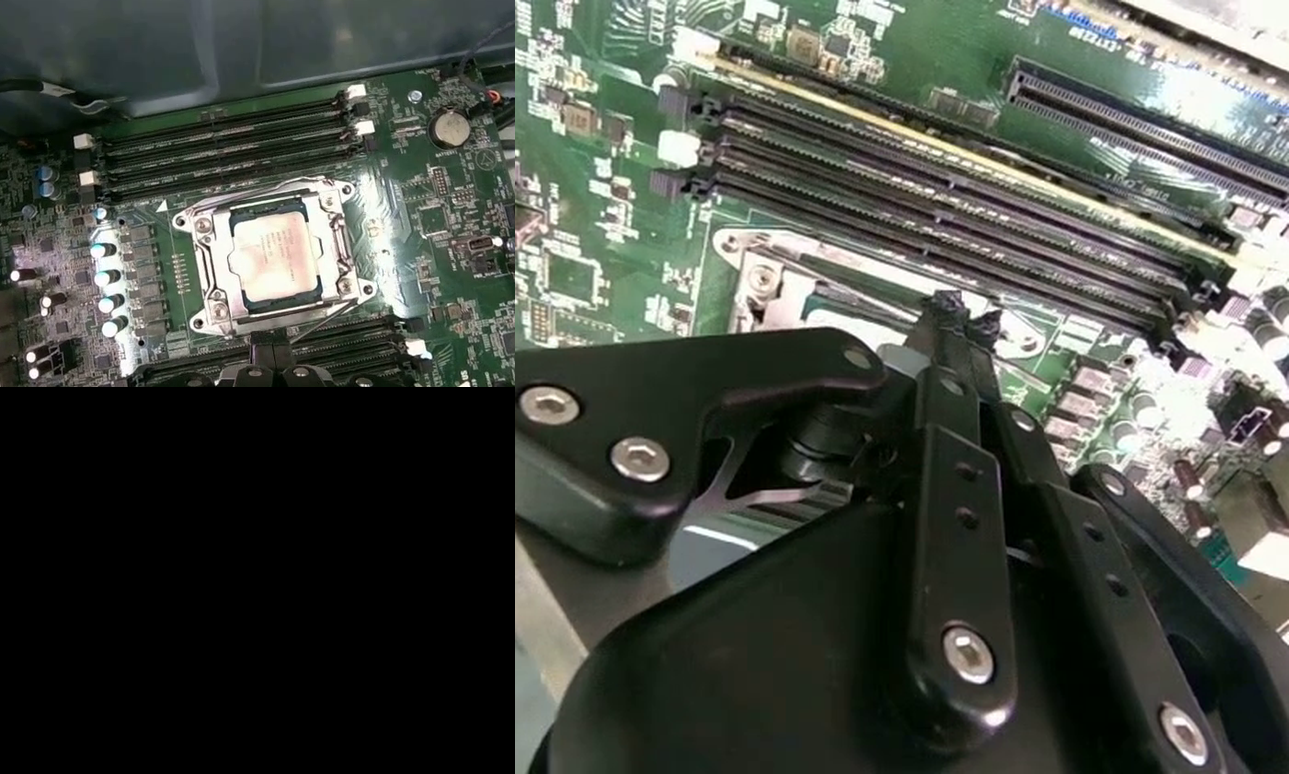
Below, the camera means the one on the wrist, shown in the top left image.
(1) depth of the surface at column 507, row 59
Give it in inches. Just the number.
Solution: 9.2
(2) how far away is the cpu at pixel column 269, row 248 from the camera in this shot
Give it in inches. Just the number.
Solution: 7.6
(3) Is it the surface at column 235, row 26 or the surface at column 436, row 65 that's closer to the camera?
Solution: surface at column 235, row 26
